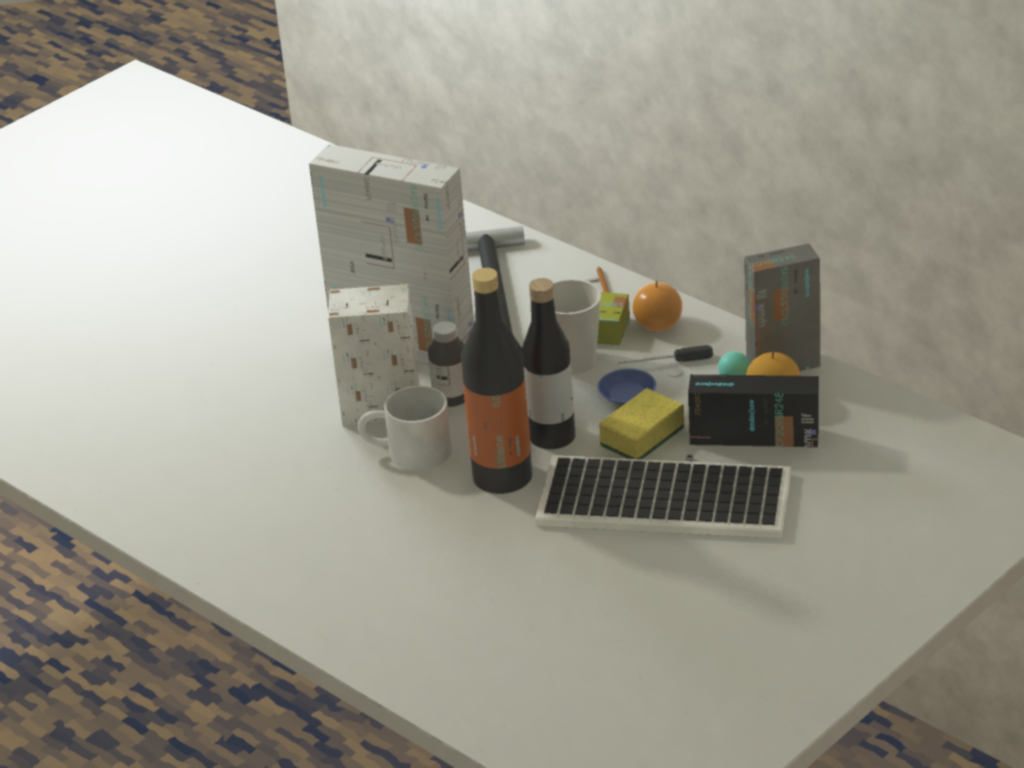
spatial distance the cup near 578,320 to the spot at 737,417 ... 0.26 m
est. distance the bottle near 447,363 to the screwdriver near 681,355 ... 0.32 m
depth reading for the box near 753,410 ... 3.31 m
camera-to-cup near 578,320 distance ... 3.44 m
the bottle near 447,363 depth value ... 3.42 m
